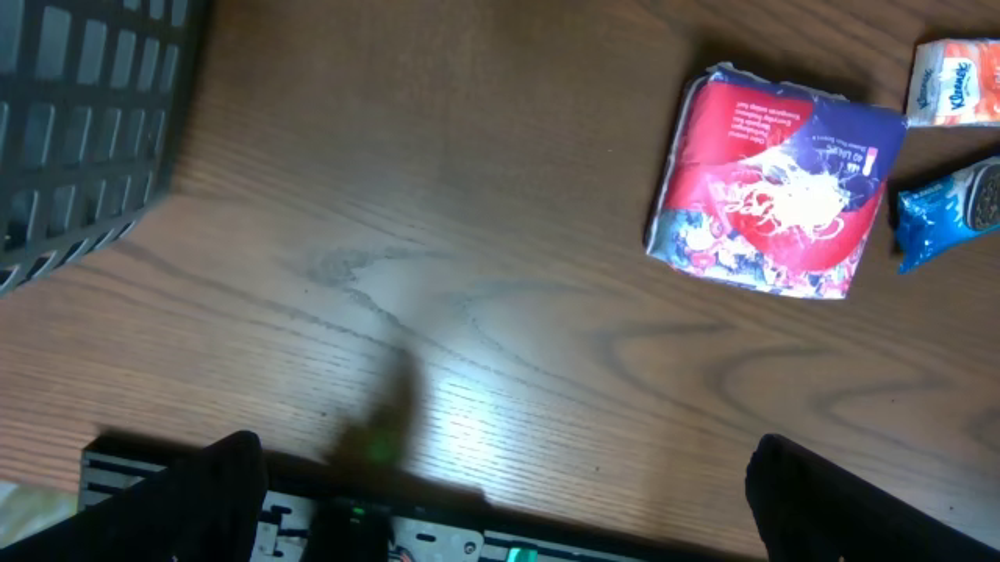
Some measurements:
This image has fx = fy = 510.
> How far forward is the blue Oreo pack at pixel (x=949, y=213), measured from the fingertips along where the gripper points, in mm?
264 millimeters.
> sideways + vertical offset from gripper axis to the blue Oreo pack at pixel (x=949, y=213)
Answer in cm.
Right 31.0 centimeters; down 3.8 centimeters.
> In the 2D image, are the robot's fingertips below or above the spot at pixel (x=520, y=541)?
Above.
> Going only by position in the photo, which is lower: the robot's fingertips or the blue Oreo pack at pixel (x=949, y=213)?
The robot's fingertips.
